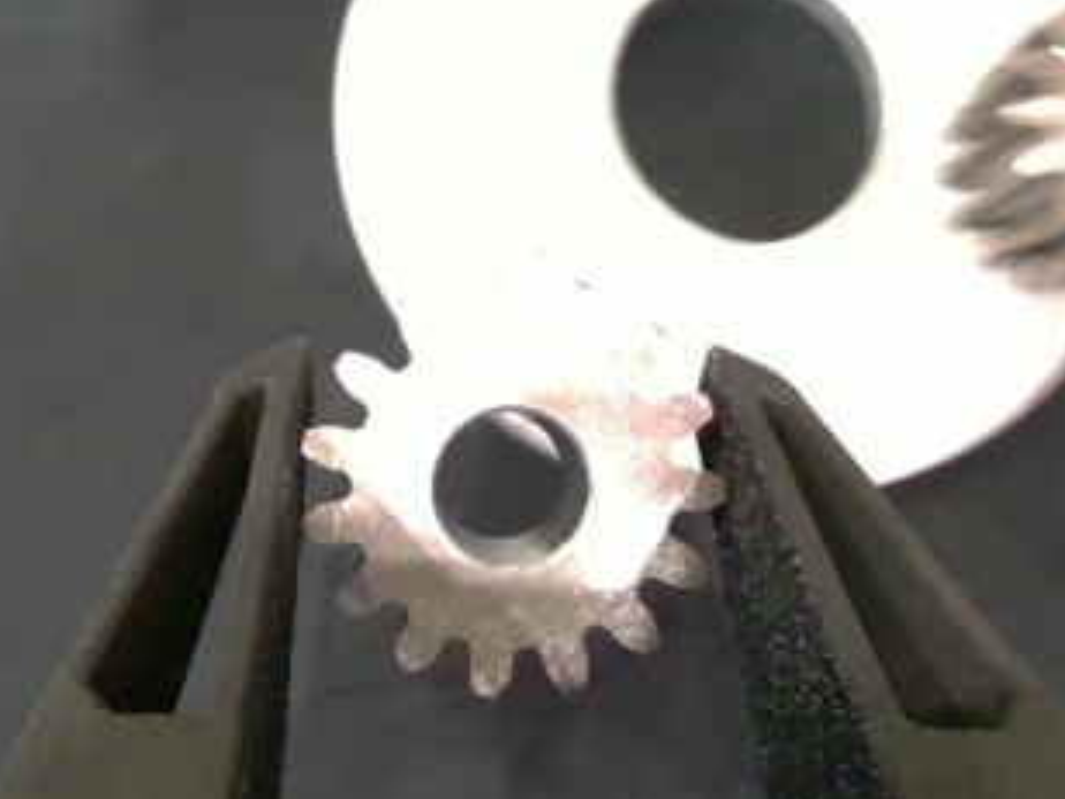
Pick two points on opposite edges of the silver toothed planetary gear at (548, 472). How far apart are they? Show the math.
Real size ≈ 4.0 cm
Edges: (341, 597), (685, 391)
Size in pixels = sqrt((685 - 341)^2 + (597 - 391)^2) = 401 px
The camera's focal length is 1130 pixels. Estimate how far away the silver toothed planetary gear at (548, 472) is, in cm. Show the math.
Distance = focal length * real size / size in pixels = 1130 * 4.0 / 401 = 11.3 cm
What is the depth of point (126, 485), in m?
0.20
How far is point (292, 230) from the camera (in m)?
0.20
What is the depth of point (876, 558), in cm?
9.4
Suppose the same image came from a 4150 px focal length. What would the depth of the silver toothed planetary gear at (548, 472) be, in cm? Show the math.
Distance = focal length * real size / size in pixels = 4150 * 4.0 / 401 = 41.4 cm
